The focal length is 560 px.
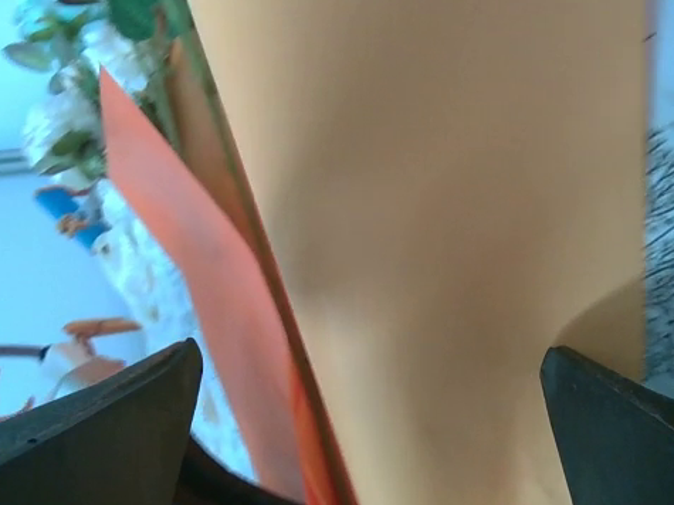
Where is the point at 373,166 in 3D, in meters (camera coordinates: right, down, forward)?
(0.012, -0.028, 0.182)

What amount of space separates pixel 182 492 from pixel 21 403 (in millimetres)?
717

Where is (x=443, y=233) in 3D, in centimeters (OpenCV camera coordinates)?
(3.1, -0.5, 16.0)

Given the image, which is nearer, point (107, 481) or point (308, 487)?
point (107, 481)

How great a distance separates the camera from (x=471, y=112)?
0.483ft

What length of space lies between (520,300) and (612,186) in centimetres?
3.8

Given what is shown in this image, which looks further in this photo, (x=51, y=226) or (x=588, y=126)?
(x=51, y=226)

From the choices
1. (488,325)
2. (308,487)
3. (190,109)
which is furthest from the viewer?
(190,109)

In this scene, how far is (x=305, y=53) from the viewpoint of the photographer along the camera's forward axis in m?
0.198

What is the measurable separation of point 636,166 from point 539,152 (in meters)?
0.022

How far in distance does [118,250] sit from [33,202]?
0.235m

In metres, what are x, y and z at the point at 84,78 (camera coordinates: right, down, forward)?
(-0.204, -0.140, 0.473)

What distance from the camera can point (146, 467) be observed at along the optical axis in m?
0.116

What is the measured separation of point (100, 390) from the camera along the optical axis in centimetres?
10.7

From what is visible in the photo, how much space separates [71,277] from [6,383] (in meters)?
0.190

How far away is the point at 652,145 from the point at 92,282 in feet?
3.211

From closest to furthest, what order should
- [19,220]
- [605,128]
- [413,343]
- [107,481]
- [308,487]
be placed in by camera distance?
1. [107,481]
2. [605,128]
3. [413,343]
4. [308,487]
5. [19,220]

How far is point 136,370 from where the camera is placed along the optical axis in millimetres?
121

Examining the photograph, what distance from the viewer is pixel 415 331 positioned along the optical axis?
17.5cm

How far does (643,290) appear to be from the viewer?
12.6cm

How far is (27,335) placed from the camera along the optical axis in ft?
2.981

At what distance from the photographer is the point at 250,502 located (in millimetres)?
317

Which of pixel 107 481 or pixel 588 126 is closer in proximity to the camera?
pixel 107 481
